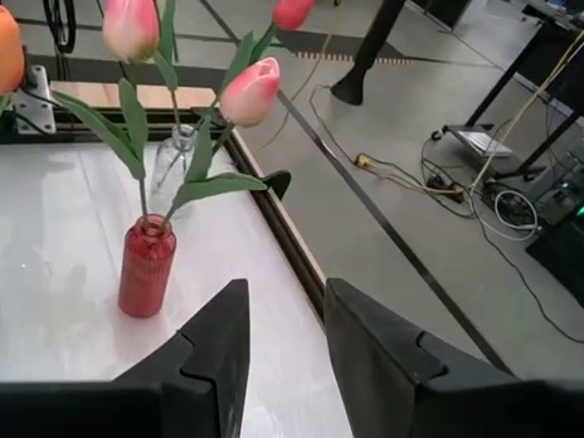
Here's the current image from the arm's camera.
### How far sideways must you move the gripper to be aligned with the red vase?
11.4 centimeters left.

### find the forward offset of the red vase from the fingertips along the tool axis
27.2 centimeters.

